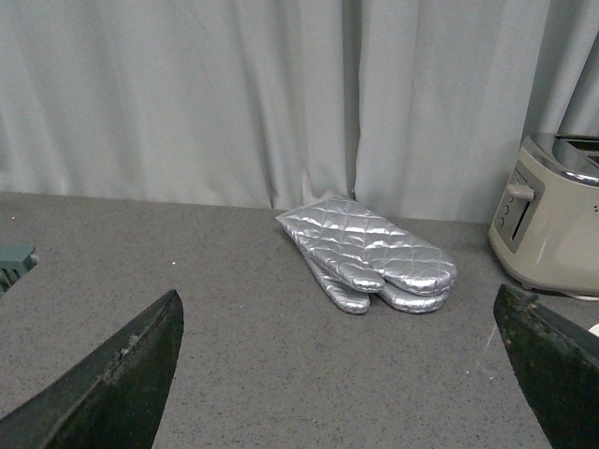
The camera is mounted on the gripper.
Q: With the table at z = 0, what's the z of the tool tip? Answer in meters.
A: 0.284 m.
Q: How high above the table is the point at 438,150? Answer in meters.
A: 0.134 m.
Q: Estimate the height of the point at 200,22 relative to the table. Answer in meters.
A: 0.312 m.
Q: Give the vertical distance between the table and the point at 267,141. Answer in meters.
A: 0.130 m.
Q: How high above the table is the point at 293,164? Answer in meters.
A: 0.086 m.
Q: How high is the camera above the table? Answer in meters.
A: 0.354 m.
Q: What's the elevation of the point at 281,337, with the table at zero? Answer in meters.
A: 0.000 m.
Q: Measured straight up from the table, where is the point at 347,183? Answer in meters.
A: 0.061 m.
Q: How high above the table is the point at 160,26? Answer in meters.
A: 0.304 m.
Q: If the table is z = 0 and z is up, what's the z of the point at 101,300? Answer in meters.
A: 0.000 m.
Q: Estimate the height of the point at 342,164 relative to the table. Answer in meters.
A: 0.100 m.
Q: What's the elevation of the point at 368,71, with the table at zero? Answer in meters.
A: 0.257 m.
